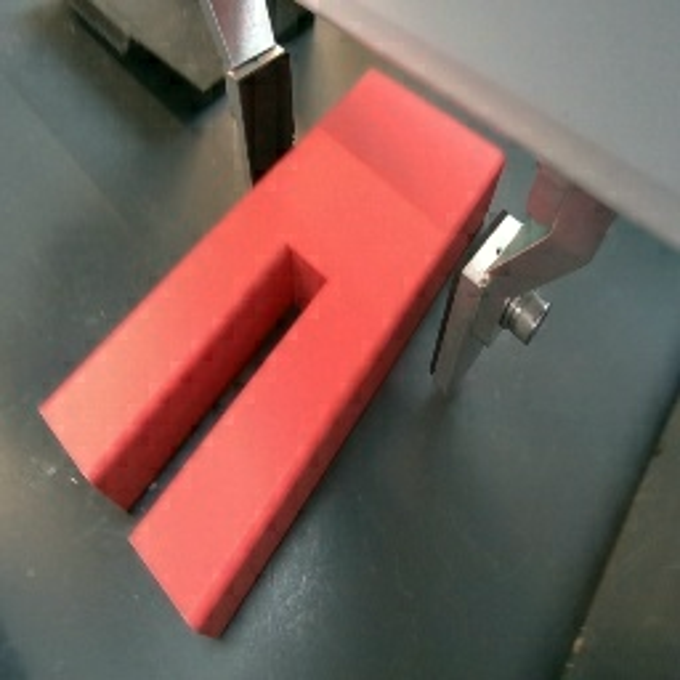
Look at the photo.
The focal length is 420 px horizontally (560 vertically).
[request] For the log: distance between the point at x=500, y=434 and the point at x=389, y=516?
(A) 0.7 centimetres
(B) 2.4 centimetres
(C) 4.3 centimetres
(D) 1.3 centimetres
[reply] C
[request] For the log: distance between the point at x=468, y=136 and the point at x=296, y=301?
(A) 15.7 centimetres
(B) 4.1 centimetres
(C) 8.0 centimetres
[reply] C
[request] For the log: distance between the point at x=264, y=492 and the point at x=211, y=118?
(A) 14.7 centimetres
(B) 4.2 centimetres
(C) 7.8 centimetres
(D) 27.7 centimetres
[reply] A
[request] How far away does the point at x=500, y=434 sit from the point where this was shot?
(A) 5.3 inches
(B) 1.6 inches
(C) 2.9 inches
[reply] A
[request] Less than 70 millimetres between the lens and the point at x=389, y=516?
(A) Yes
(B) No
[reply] B
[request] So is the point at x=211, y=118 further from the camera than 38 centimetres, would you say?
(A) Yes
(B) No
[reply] B
